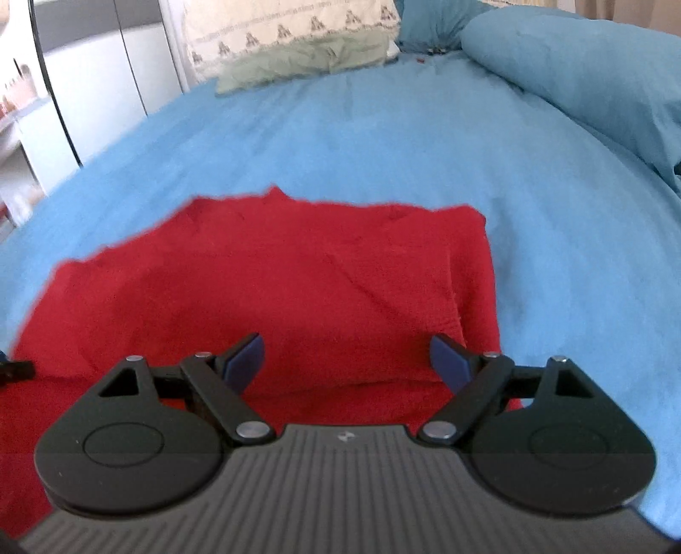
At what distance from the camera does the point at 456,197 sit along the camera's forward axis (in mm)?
251

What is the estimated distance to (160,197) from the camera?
1.239ft

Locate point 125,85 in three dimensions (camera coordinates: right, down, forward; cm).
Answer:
(-104.7, -87.3, 103.1)

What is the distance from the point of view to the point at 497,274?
17.9 centimetres

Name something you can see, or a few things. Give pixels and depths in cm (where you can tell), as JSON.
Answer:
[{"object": "blue bed", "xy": [383, 141], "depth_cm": 37.3}, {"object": "red cloth", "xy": [297, 277]}]

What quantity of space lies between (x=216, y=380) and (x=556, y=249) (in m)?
0.216

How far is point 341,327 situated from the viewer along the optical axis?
15.0cm

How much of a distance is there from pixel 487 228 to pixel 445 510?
0.210m

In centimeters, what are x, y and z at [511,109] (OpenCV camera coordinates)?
(26.8, -25.6, 40.8)

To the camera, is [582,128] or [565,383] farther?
[582,128]

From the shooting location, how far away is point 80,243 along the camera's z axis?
33.0cm

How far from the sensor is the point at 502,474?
4.1cm

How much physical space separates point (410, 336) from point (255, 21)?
1.552 meters

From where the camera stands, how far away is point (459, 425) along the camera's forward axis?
0.058m

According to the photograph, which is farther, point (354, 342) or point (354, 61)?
point (354, 61)

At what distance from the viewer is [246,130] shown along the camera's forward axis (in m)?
0.548

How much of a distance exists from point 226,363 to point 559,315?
168 mm

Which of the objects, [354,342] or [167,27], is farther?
[167,27]
